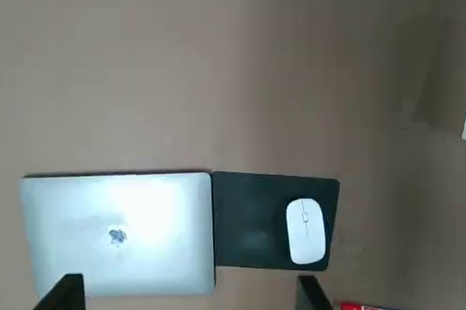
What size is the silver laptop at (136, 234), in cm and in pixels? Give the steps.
Physical size ≈ 30.2 cm
Edges: (28, 237), (211, 233)
Size in the image = √((211 − 28)² + (237 − 233)²) = 183 px
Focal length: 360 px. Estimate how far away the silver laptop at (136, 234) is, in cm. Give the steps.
Depth = focal length × physical size / size in the image = 360 × 30.2 / 183 = 59.4 cm
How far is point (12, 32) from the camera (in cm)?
53.1
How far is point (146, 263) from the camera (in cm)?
59.4
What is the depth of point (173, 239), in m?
0.585
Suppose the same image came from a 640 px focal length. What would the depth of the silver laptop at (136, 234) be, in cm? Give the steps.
Depth = focal length × physical size / size in the image = 640 × 30.2 / 183 = 105.6 cm
